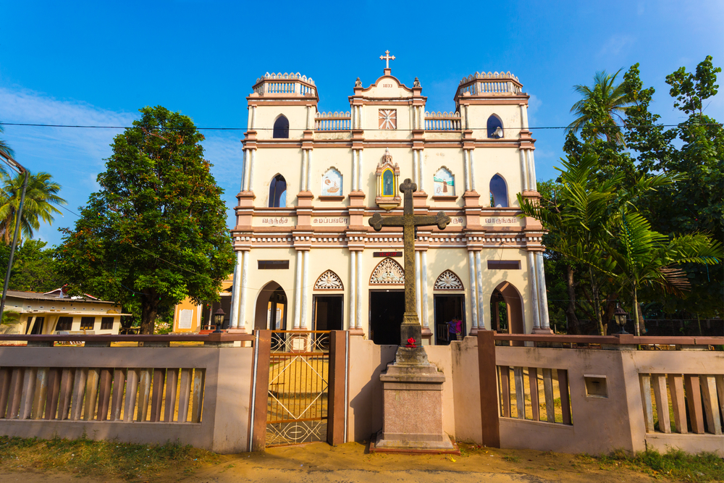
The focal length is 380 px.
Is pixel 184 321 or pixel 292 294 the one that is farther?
pixel 184 321

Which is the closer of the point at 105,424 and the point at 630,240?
the point at 105,424

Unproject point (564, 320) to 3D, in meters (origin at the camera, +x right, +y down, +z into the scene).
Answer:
(15.62, 6.09, 29.48)

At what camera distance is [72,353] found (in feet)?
20.4

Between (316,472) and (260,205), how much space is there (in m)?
12.5

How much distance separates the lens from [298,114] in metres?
17.0

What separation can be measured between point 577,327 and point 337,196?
15.0 m

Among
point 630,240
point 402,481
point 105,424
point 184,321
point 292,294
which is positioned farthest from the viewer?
point 184,321

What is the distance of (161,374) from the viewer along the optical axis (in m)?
6.09

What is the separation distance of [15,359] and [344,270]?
10408mm

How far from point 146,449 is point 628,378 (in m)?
7.14

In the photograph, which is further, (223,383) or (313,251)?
(313,251)

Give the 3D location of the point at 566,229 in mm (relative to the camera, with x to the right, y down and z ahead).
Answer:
(4467, -253, 8344)

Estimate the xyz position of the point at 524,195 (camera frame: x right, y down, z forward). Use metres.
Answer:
(6.60, -1.88, 15.51)

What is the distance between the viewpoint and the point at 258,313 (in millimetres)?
16312

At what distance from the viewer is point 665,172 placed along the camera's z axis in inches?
315

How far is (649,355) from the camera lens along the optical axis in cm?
564

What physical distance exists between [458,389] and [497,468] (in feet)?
5.27

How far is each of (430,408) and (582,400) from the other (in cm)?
228

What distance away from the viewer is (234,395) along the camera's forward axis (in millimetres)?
5961

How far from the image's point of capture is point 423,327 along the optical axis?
47.8ft

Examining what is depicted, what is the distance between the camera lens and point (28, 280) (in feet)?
94.5

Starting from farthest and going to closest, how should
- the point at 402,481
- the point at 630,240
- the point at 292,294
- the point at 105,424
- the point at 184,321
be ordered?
the point at 184,321, the point at 292,294, the point at 630,240, the point at 105,424, the point at 402,481
